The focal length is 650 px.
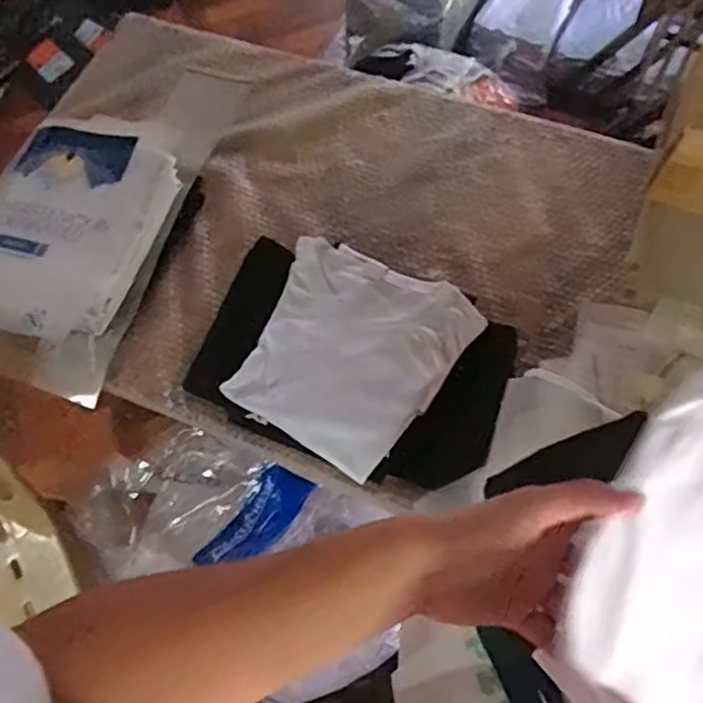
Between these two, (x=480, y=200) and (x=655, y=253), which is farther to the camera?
(x=480, y=200)

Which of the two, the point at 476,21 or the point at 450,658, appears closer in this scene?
the point at 450,658

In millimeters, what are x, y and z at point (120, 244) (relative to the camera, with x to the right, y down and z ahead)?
(-325, -151, 916)

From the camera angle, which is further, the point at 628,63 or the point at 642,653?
the point at 628,63

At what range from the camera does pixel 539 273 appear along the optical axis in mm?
916

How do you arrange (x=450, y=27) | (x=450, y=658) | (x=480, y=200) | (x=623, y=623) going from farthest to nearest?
(x=450, y=27) → (x=480, y=200) → (x=450, y=658) → (x=623, y=623)

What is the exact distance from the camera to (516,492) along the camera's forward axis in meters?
0.35

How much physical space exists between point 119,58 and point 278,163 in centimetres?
39.8

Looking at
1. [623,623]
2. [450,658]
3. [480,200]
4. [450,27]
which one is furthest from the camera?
[450,27]

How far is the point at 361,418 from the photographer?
76.3 cm

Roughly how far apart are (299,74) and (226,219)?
0.33 m

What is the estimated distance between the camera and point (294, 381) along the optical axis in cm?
79.9

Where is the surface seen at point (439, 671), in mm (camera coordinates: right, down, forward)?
(90, 328, 666)

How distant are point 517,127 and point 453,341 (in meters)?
0.41

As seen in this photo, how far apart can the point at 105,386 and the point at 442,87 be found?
106.1 centimetres

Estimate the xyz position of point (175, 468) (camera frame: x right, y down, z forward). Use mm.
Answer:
(-280, 186, 1037)

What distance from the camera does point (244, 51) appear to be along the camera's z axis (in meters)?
1.31

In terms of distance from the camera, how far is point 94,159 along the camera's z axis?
3.244ft

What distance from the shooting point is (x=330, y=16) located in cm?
249.6

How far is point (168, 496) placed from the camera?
1.05m

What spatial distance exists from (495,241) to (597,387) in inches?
12.03

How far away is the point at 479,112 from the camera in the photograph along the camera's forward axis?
1.02 metres

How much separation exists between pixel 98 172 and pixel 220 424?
0.44 m
